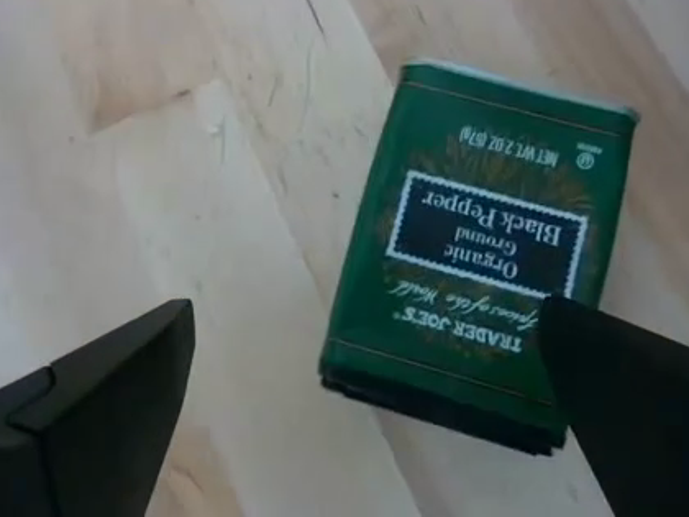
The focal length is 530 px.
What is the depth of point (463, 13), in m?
0.162
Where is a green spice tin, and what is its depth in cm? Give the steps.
Pixel: (491, 205)
Edges: (436, 421), (521, 86)
Span in the image = √((521 − 436)² + (421 − 86)²) = 346 px
Real span ≈ 8.1 cm
Distance from the camera = focal length × real span ÷ span in the image = 530 × 8.1 ÷ 346 = 12.4 cm
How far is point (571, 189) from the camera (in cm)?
12.3
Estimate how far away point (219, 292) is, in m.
0.153
